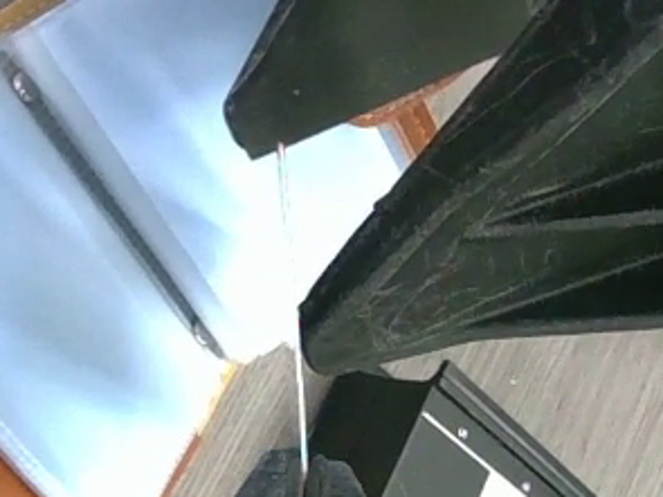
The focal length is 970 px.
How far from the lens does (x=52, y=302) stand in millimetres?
198

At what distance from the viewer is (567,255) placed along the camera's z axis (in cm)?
15.2

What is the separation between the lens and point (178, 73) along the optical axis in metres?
0.22

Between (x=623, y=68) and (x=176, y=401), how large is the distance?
0.14 meters

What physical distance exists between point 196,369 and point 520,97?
0.12 metres

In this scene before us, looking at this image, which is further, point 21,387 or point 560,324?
point 21,387

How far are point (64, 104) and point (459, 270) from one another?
0.10m

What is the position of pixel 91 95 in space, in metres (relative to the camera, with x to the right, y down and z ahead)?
(-0.050, -0.031, 0.206)

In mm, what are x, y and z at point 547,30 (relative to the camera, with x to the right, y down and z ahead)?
(27, -27, 126)

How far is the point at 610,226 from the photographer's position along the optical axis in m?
0.14

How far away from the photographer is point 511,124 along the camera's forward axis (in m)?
0.13

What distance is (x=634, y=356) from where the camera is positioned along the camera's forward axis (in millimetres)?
393

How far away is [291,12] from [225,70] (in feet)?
0.13

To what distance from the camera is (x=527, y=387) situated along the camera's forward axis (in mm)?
344

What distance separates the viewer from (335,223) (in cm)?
24.5

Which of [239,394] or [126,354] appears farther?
[239,394]

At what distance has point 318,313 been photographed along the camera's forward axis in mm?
152

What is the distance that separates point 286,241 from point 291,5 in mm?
69

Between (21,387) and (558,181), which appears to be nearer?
(558,181)

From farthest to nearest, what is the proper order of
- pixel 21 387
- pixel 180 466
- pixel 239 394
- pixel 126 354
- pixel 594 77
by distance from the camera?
pixel 239 394 → pixel 180 466 → pixel 126 354 → pixel 21 387 → pixel 594 77

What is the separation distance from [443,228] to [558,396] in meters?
0.23

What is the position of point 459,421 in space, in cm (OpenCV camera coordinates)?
(3.5, 4.8, 26.5)

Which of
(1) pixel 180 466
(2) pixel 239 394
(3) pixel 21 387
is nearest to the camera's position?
(3) pixel 21 387
